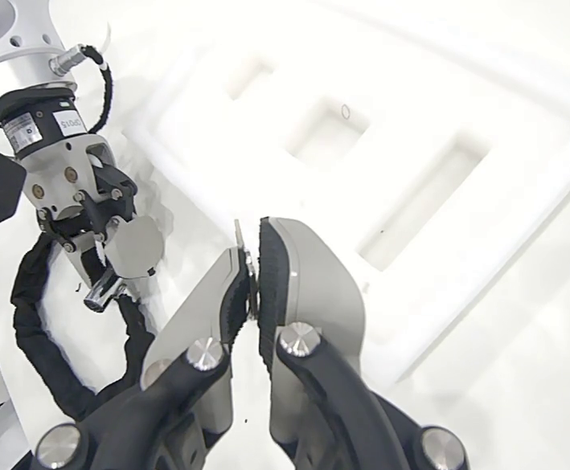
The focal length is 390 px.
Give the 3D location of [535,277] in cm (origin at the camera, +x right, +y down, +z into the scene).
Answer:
(15.2, 2.6, 23.5)

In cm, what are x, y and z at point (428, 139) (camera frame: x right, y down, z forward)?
(9.0, -6.1, 25.0)

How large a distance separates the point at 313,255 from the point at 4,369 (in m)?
0.428

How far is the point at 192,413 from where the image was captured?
0.078 m

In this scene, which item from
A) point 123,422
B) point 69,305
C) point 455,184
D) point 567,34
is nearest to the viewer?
point 123,422

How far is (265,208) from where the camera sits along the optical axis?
275 millimetres

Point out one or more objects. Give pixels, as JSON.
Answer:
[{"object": "key", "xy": [237, 236]}]

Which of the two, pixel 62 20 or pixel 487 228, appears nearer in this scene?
pixel 487 228

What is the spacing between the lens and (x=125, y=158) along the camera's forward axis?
393 mm

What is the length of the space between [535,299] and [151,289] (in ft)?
0.956

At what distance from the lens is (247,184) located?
28.6 cm

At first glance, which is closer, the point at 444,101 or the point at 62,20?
the point at 444,101

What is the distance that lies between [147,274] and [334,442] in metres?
0.282

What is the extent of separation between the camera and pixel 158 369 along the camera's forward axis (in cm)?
8.3

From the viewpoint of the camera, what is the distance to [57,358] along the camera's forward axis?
0.333 metres

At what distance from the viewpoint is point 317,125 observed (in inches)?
11.49

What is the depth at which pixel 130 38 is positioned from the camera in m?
0.444

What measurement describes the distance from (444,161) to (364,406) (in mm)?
208
